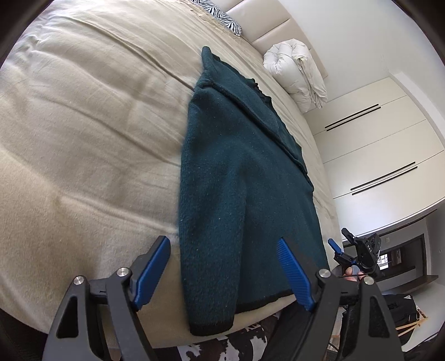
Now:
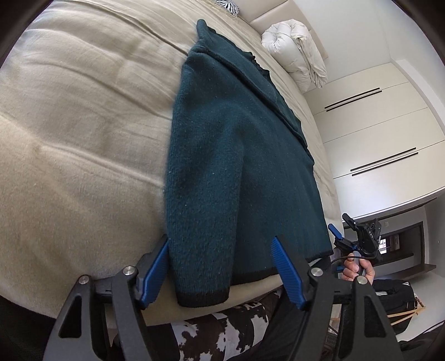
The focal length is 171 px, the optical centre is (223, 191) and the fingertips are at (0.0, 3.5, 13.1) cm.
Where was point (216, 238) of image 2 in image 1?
[223, 277]
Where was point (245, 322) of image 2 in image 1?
[244, 343]
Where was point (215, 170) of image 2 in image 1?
[221, 215]
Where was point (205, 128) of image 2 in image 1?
[211, 173]
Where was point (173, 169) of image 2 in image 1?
[185, 217]
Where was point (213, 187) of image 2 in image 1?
[220, 231]
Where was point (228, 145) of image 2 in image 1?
[232, 188]
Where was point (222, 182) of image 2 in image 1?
[227, 226]
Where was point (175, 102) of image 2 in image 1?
[183, 147]
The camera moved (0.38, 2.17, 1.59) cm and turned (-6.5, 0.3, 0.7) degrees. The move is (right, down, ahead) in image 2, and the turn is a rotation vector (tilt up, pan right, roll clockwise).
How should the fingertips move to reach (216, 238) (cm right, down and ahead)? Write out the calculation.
Match in image 1: (223, 277)
Lens distortion: too large to triangulate
Depth by eye ≈ 11.0 cm
Right of the camera = (x - centre x) * depth / focal length = (216 - 223) * 11.0 / 171 = -0.5 cm
Down from the camera = (y - centre y) * depth / focal length = (238 - 191) * 11.0 / 171 = 3.0 cm
From the fingertips = (right, down, depth) - fingertips = (-0.5, 3.0, 11.0) - (0.0, 3.5, 13.1) = (-0.5, -0.5, -2.1) cm
Between the fingers? yes
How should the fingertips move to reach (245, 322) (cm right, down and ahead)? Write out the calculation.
Match in image 1: (244, 343)
Lens distortion: too large to triangulate
Depth by eye ≈ 22.0 cm
Right of the camera ≈ 3.7 cm
Down from the camera ≈ 22.0 cm
From the fingertips = (right, down, depth) - fingertips = (3.7, 22.0, 22.0) - (0.0, 3.5, 13.1) = (3.7, 18.5, 8.9) cm
Between the fingers? no
